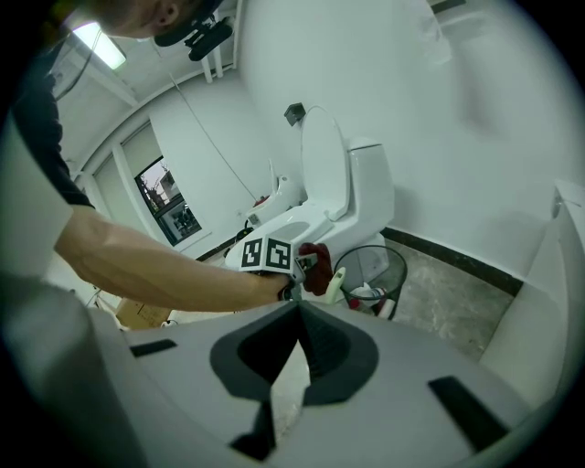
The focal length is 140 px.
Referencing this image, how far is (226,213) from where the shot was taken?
6.553 ft

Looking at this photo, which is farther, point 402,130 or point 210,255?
point 210,255

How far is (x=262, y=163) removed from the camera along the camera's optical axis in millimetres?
1933

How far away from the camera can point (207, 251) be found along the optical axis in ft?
6.75

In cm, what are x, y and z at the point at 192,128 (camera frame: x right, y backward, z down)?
(-156.4, -143.7, -155.2)

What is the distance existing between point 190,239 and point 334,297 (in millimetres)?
2605

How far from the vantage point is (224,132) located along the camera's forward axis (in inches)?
63.89

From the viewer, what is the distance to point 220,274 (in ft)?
0.62

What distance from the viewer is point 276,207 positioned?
137.2 cm

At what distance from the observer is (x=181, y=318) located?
1.08 m

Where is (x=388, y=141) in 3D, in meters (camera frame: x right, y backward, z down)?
(0.435, -0.521, -0.446)

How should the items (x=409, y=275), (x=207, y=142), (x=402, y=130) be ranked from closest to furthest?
(x=402, y=130) < (x=409, y=275) < (x=207, y=142)

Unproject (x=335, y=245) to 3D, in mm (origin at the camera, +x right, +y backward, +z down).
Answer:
(123, -458, 40)

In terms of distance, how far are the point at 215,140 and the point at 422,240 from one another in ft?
8.43

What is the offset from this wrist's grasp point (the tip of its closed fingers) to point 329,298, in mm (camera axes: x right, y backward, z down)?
(73, -170, 86)

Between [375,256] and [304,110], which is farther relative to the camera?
[304,110]

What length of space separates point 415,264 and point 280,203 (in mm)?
1208

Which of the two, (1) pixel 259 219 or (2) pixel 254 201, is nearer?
(1) pixel 259 219

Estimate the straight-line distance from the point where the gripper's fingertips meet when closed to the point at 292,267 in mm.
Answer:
153

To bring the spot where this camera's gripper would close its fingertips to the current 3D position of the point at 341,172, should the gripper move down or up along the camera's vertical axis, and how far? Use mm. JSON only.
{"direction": "up", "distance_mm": 261}

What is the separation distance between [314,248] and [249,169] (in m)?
1.99

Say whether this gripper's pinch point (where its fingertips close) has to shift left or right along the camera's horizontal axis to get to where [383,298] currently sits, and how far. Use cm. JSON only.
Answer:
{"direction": "right", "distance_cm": 23.5}

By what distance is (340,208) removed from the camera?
472 mm

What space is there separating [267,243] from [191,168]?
7.471 ft

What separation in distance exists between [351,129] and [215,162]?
6.271ft

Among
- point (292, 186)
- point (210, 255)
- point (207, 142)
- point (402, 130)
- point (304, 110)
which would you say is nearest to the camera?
point (402, 130)

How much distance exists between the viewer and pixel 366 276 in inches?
22.69
